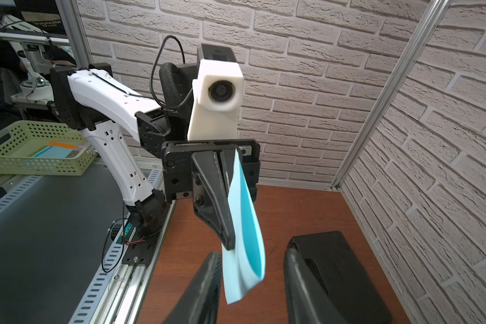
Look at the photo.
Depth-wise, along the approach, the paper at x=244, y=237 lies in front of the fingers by 2.0 centimetres.
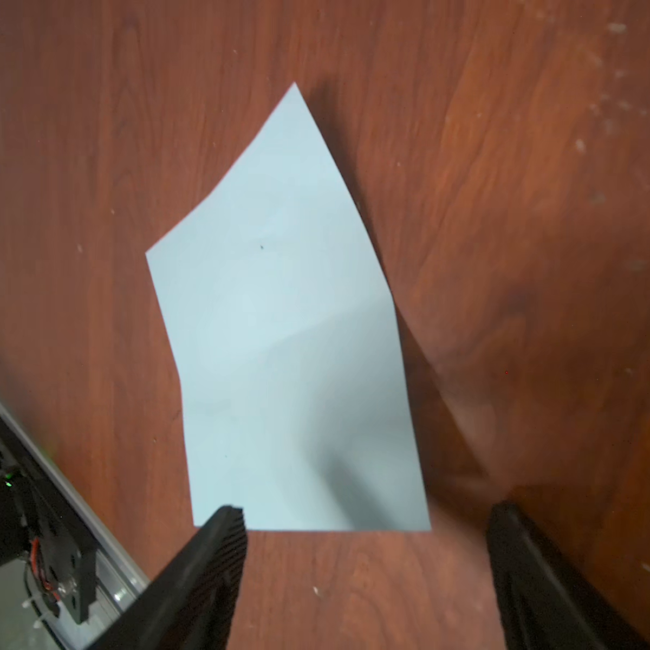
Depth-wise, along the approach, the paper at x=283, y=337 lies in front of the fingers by 4.9 centimetres.
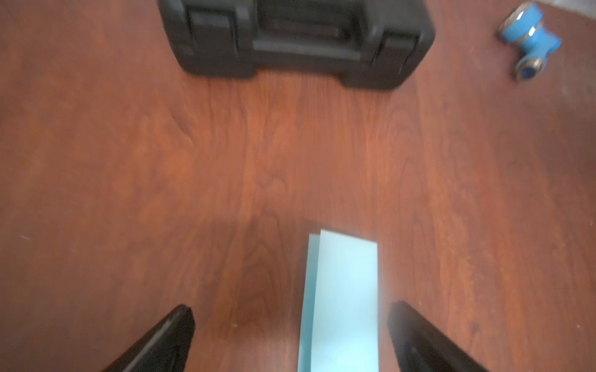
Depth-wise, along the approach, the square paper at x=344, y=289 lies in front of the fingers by 3.9 centimetres.
